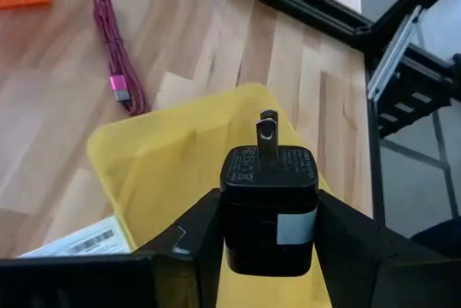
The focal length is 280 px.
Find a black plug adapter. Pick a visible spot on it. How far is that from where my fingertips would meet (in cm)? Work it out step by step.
Where the fingertips would meet: pixel (275, 205), depth ≈ 11.0 cm
Black plug adapter: pixel (268, 210), depth ≈ 8.8 cm
Forward = object depth - fingertip depth = 8.8 - 11.0 = -2.2 cm
Right of the fingertips ≈ -0.4 cm
Down from the fingertips ≈ -0.2 cm
Straight-line distance = sqrt(forward^2 + right^2 + down^2) = sqrt((-2.2)^2 + (-0.4)^2 + (-0.2)^2) = 2.2 cm
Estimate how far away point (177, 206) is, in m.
0.285
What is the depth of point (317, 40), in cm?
48.3
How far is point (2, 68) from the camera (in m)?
0.268
